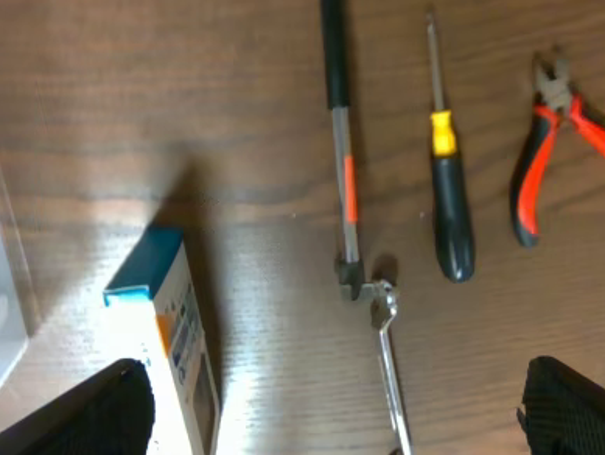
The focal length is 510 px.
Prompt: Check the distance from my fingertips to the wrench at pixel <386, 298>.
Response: 8.2 in

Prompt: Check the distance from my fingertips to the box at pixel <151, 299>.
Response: 5.7 in

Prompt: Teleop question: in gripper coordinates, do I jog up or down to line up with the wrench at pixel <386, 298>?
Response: down

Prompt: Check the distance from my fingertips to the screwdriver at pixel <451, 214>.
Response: 7.8 in

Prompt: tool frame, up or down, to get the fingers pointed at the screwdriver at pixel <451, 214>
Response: down

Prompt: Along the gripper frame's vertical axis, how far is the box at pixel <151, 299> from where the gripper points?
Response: down by 2.1 in

